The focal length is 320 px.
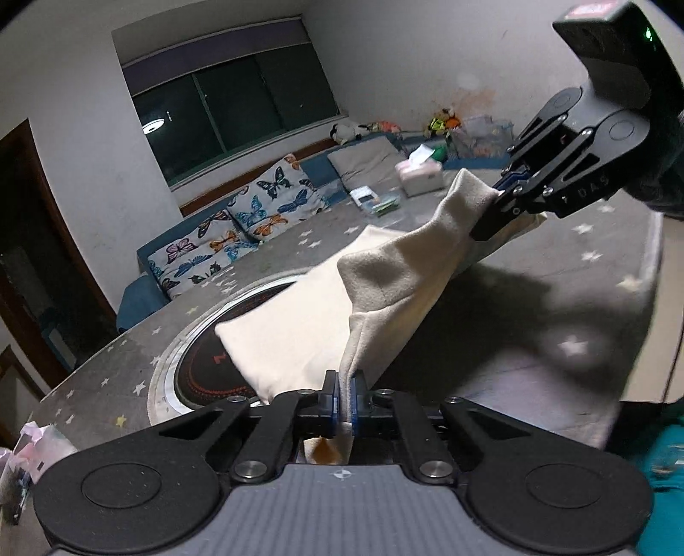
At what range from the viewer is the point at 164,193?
1849 mm

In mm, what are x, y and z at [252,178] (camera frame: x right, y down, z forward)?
(-742, -994, 2371)

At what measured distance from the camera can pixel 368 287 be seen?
0.165 meters

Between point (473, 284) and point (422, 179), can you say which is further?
point (422, 179)

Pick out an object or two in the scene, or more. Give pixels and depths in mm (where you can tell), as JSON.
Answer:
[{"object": "cream fleece garment", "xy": [299, 317]}, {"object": "round inset cooktop", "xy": [193, 368], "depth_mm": 366}, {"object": "table", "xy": [577, 265], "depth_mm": 259}]

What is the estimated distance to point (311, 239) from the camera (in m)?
0.598

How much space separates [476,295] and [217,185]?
259.7 centimetres

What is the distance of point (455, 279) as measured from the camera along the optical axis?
319mm

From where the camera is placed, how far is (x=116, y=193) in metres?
1.643

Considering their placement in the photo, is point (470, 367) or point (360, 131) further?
point (360, 131)

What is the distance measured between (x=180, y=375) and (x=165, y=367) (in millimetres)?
51

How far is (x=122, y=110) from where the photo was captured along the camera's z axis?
1481 mm

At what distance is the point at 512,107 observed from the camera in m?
1.704

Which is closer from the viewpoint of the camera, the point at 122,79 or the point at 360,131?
the point at 122,79

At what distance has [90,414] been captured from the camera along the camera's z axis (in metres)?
0.344

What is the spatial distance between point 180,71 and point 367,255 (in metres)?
3.248

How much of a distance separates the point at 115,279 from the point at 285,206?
4.266 feet

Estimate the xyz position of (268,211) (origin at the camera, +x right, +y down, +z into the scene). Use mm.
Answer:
(-499, -590, 2014)
